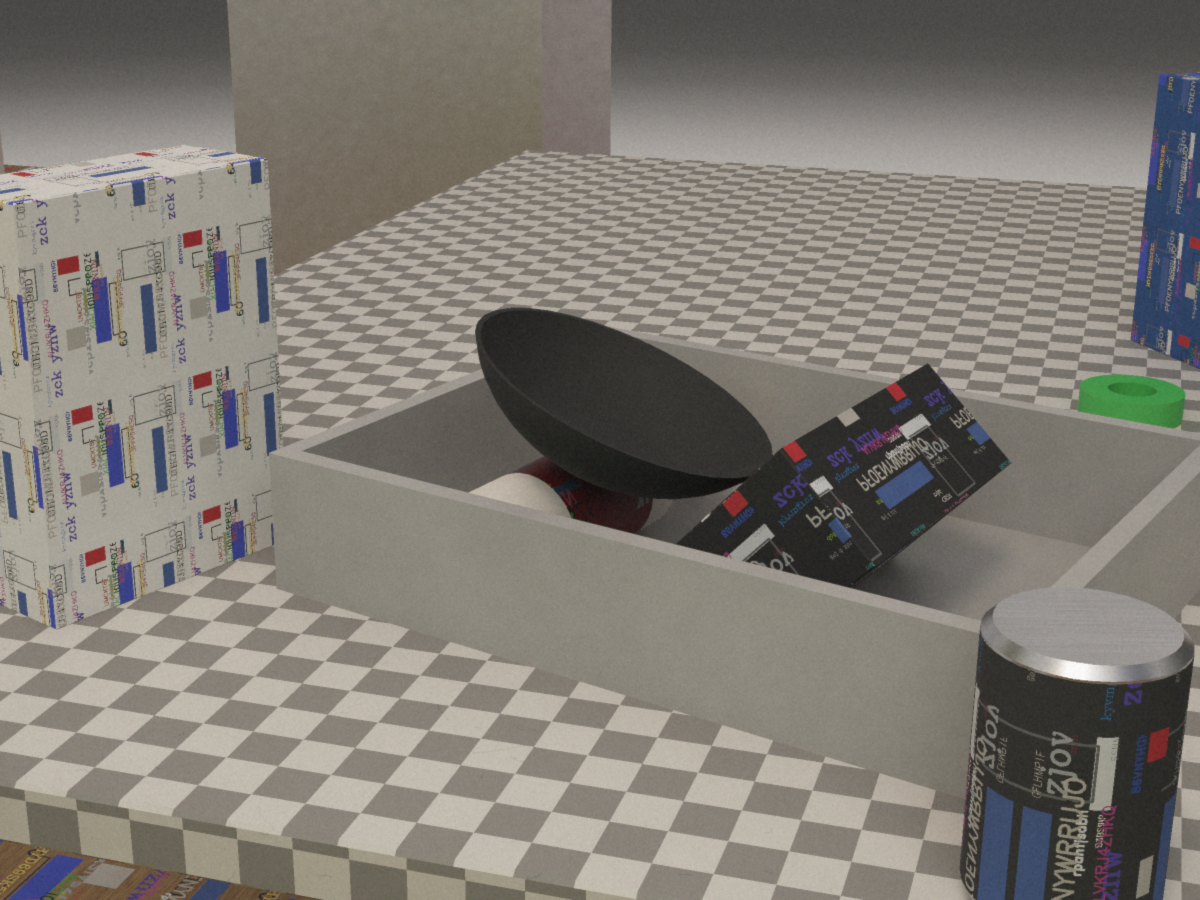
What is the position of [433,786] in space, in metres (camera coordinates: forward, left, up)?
(0.744, 0.069, -0.140)

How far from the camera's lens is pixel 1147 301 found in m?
1.37

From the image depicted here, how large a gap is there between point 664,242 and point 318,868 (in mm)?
1076

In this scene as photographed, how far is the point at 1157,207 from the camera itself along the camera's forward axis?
134.6cm

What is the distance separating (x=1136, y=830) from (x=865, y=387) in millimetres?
446

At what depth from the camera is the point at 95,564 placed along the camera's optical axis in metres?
0.89

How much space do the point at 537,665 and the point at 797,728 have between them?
0.14 meters

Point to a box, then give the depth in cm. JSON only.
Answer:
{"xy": [134, 376], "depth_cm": 88.9}

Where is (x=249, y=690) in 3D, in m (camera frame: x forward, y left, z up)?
(0.825, 0.161, -0.111)

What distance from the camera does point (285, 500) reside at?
0.91 meters

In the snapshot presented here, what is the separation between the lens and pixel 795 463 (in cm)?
79.9

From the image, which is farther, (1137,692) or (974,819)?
(974,819)

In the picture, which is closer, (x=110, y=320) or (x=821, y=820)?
(x=821, y=820)

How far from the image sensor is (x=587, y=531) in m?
0.81

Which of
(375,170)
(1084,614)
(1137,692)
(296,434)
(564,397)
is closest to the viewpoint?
(1137,692)

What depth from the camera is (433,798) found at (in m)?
0.73

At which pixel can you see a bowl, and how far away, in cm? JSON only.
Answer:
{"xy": [616, 406], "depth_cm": 98.6}

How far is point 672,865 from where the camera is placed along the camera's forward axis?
2.261 ft

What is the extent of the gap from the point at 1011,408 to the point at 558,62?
1.51 meters
